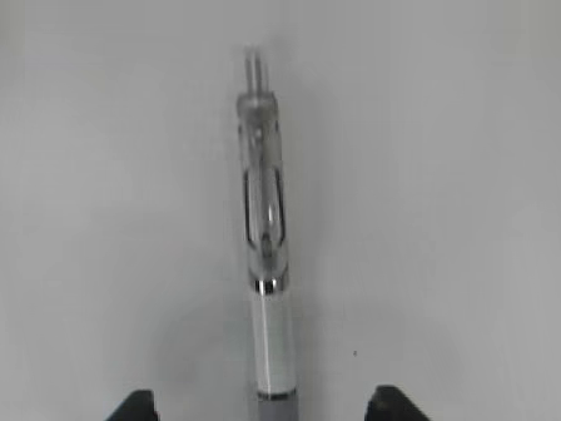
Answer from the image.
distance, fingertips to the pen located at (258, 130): 3.1 inches
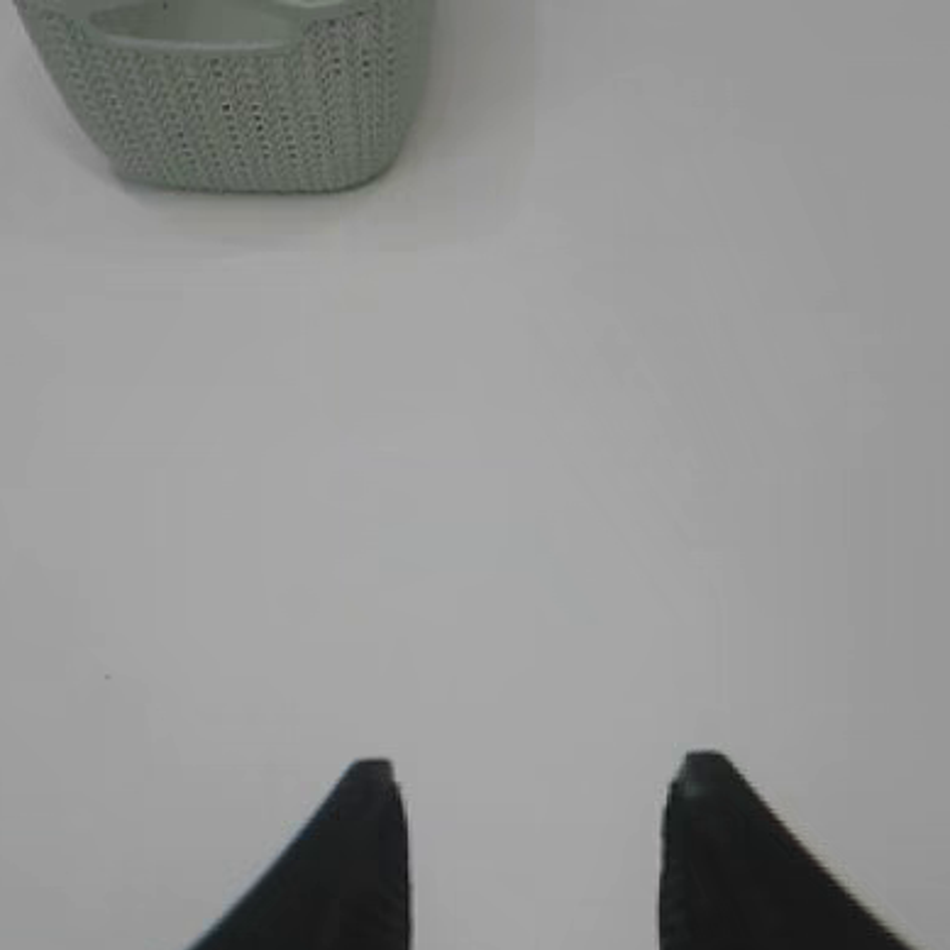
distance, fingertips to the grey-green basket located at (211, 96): 15.6 inches
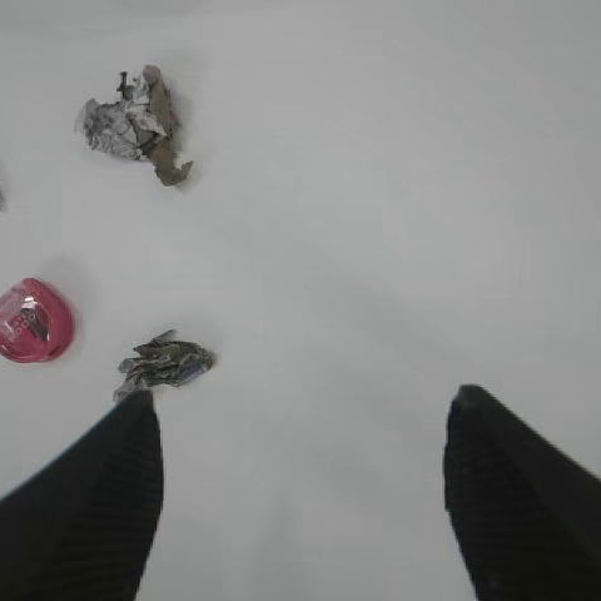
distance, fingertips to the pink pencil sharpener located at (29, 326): 9.2 inches
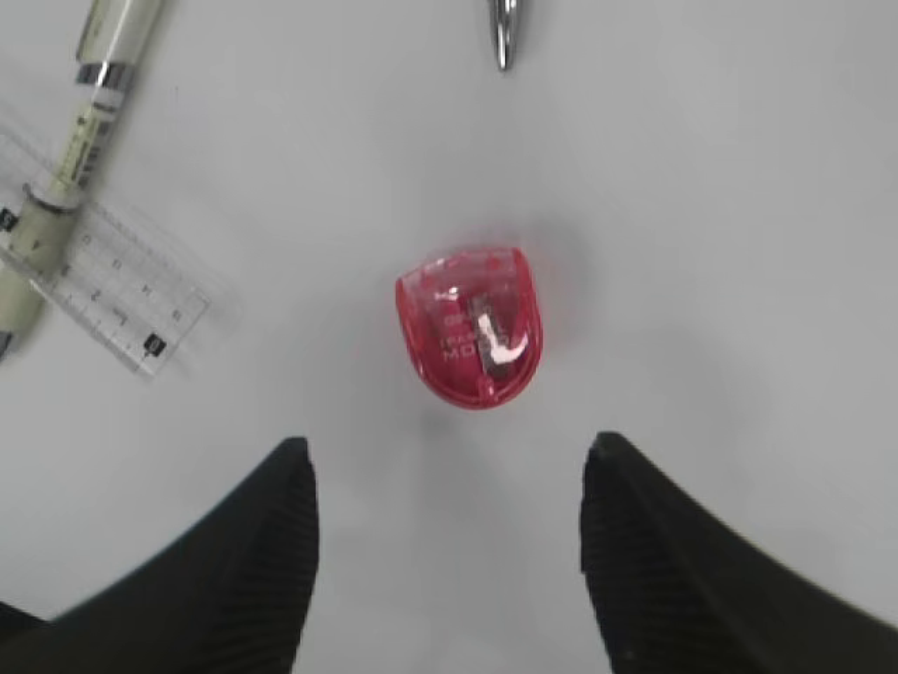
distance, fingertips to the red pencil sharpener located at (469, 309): 2.5 inches
